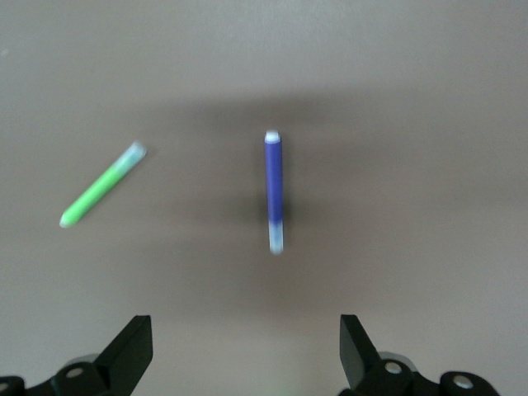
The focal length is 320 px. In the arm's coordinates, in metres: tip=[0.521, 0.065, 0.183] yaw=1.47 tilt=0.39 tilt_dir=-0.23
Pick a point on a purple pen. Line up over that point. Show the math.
Purple pen: at (275, 190)
Spot straight below the gripper: (265, 180)
Error right in the picture ≈ 0.010 m
Error up in the picture ≈ -0.009 m
Picture right, in the arm's axes = (cos(yaw), sin(yaw)) = (cos(1.47), sin(1.47)) = (0.101, 0.995)
Picture up, in the arm's axes = (-sin(yaw), cos(yaw)) = (-0.995, 0.101)
Move = error right × picture right + error up × picture up = 0.010 × (0.101, 0.995) + (-0.009) × (-0.995, 0.101) = (0.010, 0.009) m
Goal = tip + move = (0.521, 0.065) + (0.010, 0.009) = (0.531, 0.074) m
Distance to move = √(0.010² + 0.009²) = 0.013 m
Lined up before the move (within 0.02 m)? 0.013 < 0.02, so yes
